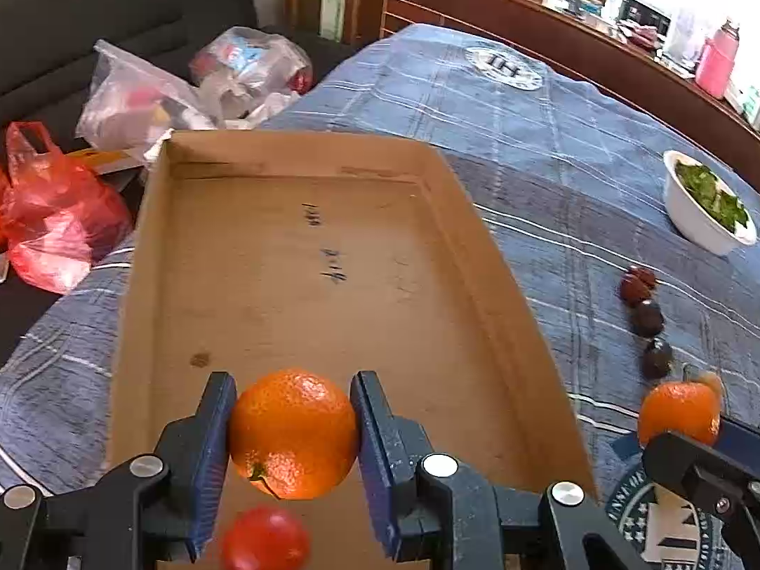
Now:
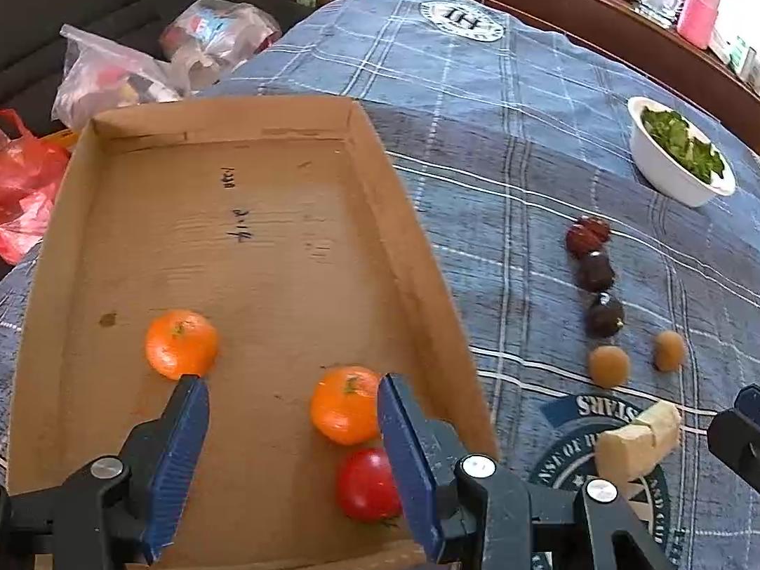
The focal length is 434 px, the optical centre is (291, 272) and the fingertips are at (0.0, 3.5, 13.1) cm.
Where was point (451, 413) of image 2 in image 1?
[547, 452]
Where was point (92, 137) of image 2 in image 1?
[165, 160]
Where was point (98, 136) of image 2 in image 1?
[170, 159]
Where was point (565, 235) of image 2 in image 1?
[619, 284]
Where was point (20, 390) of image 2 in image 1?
[116, 437]
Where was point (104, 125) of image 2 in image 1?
[179, 148]
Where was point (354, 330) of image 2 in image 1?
[448, 374]
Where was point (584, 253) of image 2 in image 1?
[637, 301]
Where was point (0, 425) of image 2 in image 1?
[79, 477]
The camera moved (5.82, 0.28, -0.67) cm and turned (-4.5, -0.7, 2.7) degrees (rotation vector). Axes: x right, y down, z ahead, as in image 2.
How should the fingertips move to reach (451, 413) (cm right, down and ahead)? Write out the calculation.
Same point in image 1: (547, 452)
Lens distortion: too large to triangulate
Depth ~ 19.2 cm
Right of the camera ~ 7.7 cm
Down from the camera ~ 6.8 cm
From the fingertips = (right, down, depth) - fingertips = (7.7, 6.8, 19.2) - (0.0, 3.5, 13.1) = (7.7, 3.3, 6.1) cm
If I closed now, would that point be between the fingertips? no
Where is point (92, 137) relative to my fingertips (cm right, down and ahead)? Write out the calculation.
Same point in image 1: (165, 160)
Lens distortion: too large to triangulate
Depth ~ 28.6 cm
Right of the camera ~ -14.7 cm
Down from the camera ~ -9.9 cm
From the fingertips = (right, down, depth) - fingertips = (-14.7, -9.9, 28.6) - (0.0, 3.5, 13.1) = (-14.7, -13.4, 15.5) cm
If I closed now, would that point be between the fingertips? no
